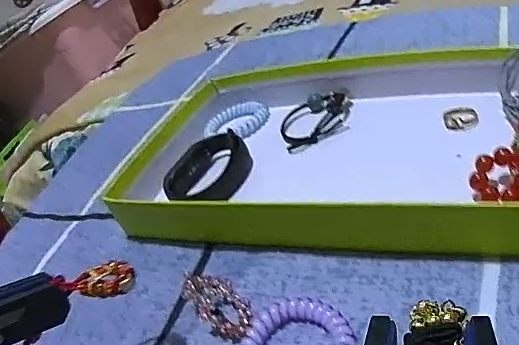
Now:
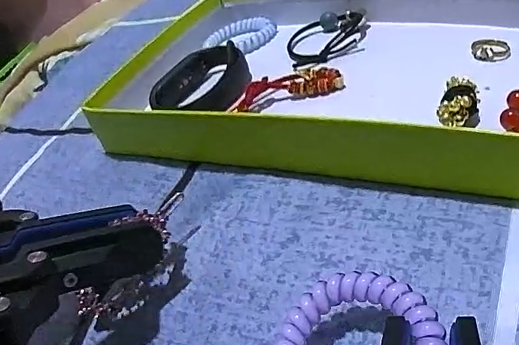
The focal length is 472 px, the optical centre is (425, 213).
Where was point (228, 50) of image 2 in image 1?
[228, 138]
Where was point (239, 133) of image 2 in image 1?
[248, 218]
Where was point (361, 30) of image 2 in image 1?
[345, 109]
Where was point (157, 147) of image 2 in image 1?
[175, 231]
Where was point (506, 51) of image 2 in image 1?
[474, 118]
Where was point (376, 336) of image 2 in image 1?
out of view
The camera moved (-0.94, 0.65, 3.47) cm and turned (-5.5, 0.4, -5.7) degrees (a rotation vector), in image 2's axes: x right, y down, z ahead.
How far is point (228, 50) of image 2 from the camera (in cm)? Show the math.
Match in image 1: (228, 138)
Lens distortion: too large to triangulate
Depth ≈ 25.2 cm
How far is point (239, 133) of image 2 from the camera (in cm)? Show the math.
Match in image 1: (248, 218)
Lens distortion: too large to triangulate
Depth ≈ 18.6 cm
